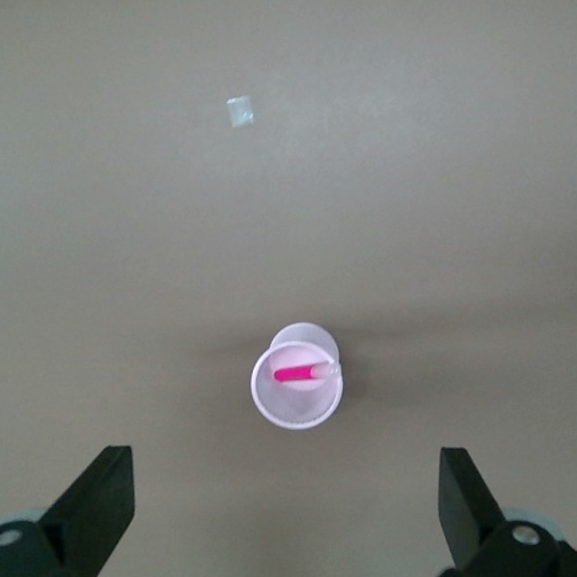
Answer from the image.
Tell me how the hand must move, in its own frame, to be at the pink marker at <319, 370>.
right by 0.8 cm, down by 7.6 cm, forward by 34.5 cm

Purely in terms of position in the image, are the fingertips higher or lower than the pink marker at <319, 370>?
lower

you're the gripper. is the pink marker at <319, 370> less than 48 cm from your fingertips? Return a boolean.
true

